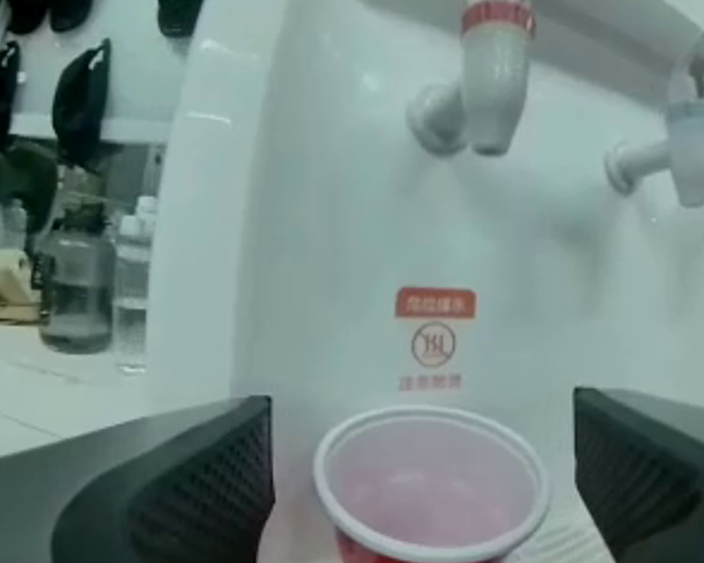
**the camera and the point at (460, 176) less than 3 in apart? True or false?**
false

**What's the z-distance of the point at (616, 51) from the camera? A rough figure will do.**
6 in

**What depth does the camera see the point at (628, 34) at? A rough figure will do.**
5 in

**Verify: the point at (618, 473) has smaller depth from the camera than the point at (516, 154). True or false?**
true

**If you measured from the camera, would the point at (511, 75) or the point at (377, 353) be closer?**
the point at (511, 75)

